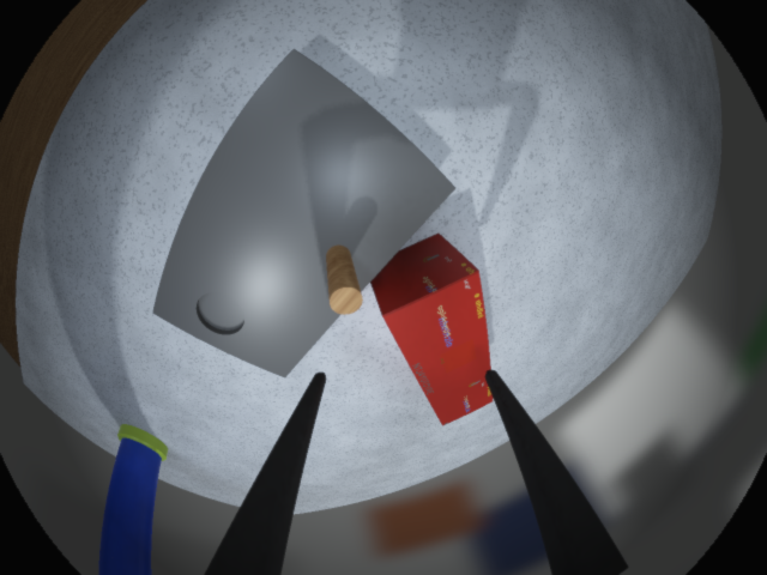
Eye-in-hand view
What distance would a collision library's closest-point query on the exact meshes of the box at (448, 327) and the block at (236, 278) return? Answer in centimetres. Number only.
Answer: 0.5
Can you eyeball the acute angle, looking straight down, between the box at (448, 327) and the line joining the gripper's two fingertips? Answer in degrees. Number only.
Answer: 69
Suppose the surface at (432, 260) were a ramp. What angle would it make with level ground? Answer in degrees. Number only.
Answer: 90
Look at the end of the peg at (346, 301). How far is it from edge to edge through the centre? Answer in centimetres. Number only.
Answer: 1.2
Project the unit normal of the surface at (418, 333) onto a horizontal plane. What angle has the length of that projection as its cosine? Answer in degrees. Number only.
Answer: 90
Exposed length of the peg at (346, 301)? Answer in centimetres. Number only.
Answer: 3.8
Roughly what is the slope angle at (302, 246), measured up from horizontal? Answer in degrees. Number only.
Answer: 0
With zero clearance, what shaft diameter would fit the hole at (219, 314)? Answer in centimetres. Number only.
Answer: 3.1
